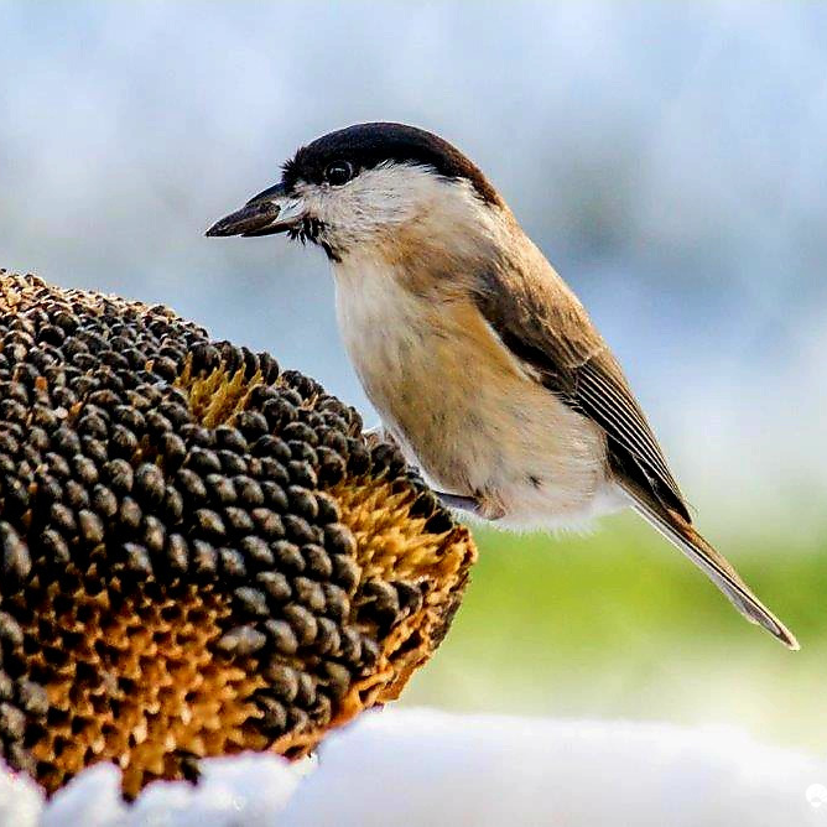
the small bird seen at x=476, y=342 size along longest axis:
4.3 inches
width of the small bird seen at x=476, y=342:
1.4 inches
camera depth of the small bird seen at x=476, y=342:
13.1 inches
